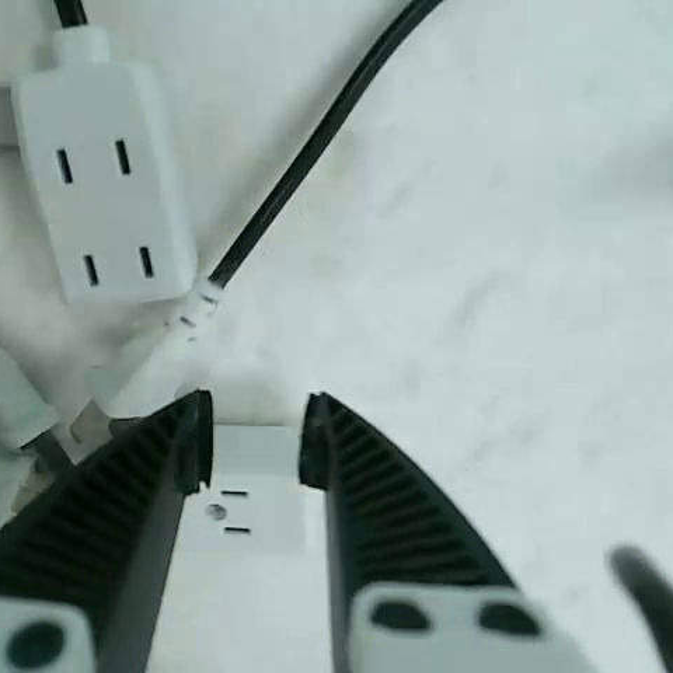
how wide the white double socket located at (104,196) is? Tell me briefly.
=> I'd estimate 28mm.
Whats the length of the white double socket located at (104,196)
Tell me briefly.
=> 52mm end to end.
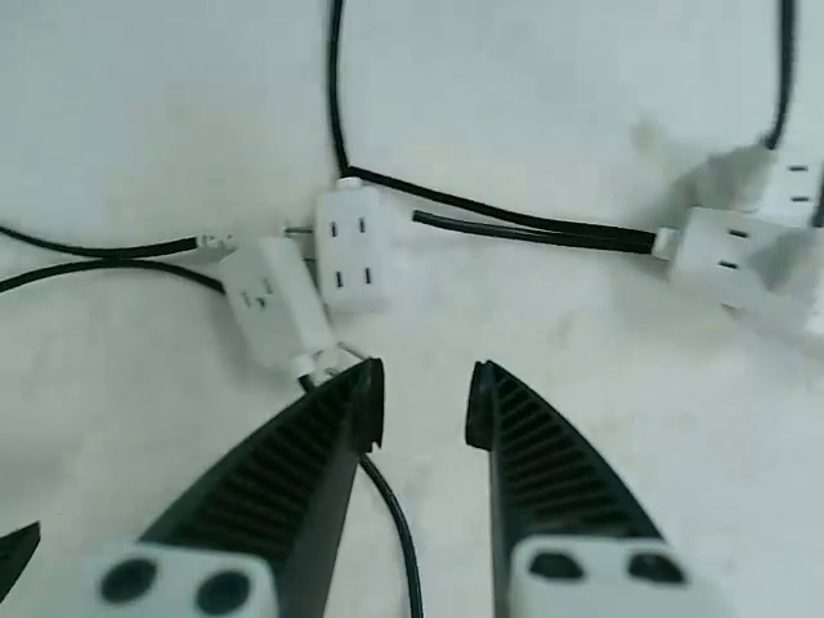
how wide the slotted outlet block is? Tell me briefly.
=> I'd estimate 29mm.
